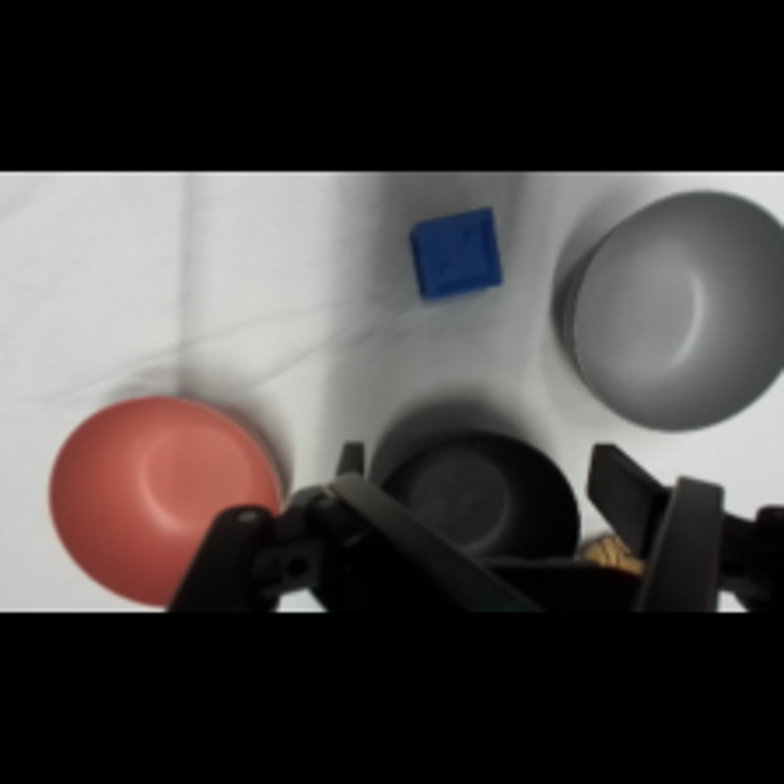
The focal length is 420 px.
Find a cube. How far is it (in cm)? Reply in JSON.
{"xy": [456, 253], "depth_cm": 31.2}
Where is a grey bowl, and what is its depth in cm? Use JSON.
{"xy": [680, 309], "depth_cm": 37.1}
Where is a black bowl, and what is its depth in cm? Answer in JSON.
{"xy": [474, 491], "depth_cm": 39.5}
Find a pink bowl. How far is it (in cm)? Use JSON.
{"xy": [162, 495], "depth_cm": 38.2}
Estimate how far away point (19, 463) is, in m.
0.37
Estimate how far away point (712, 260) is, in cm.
35.4
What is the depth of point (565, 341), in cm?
36.6
